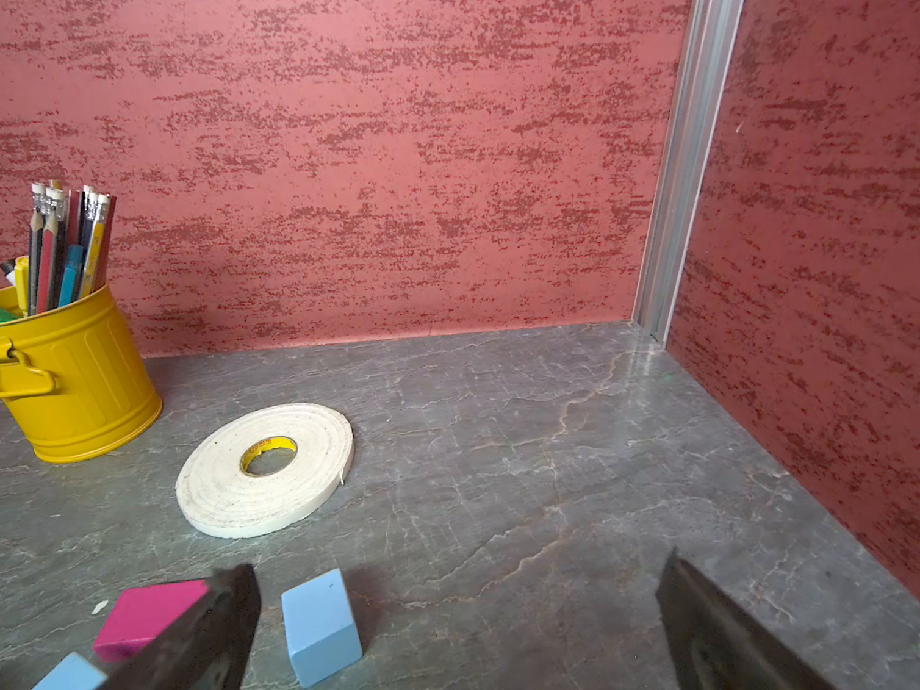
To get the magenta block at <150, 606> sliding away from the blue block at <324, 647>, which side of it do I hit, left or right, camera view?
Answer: right
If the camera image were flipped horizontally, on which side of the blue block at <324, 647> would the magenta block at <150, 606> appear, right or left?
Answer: right
